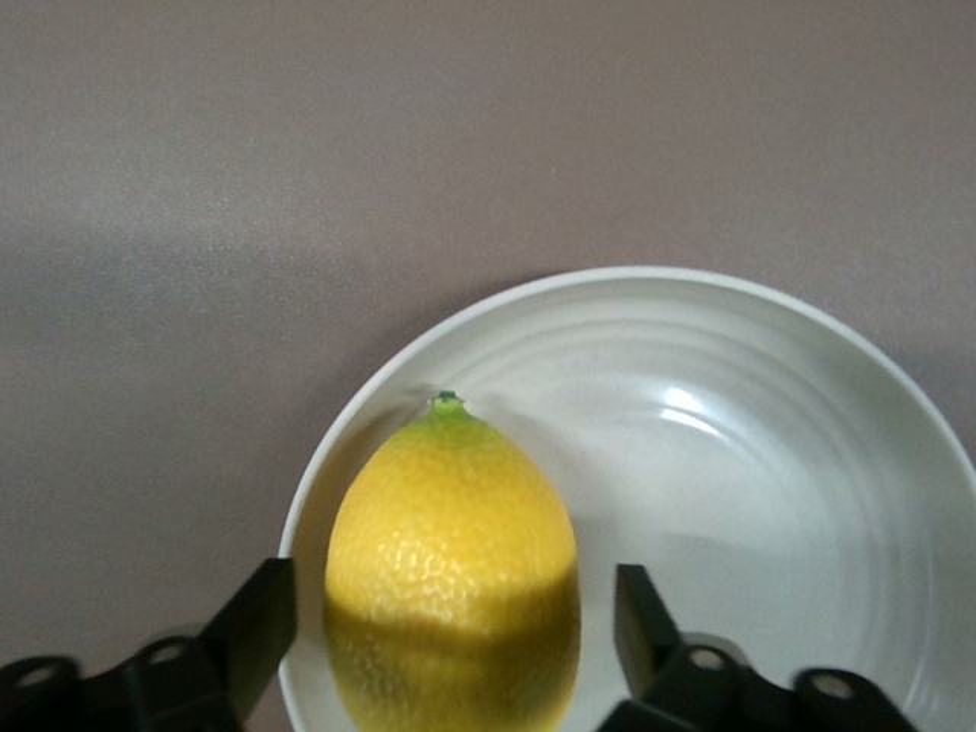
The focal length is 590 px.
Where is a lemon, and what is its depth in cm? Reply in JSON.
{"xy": [450, 549], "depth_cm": 12.2}
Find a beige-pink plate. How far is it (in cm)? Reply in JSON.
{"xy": [732, 504], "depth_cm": 17.3}
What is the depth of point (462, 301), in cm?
17.8
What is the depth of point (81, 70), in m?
0.174
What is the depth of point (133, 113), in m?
0.175
